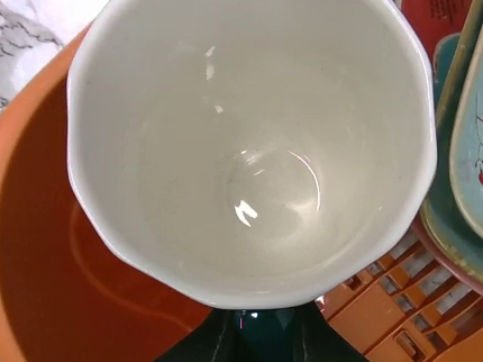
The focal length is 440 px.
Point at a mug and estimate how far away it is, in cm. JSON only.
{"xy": [251, 136], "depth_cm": 13.1}
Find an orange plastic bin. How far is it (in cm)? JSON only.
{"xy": [26, 282], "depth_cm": 13.8}
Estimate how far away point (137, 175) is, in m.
0.112
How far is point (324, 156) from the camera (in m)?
0.128
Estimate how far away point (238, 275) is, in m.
0.114
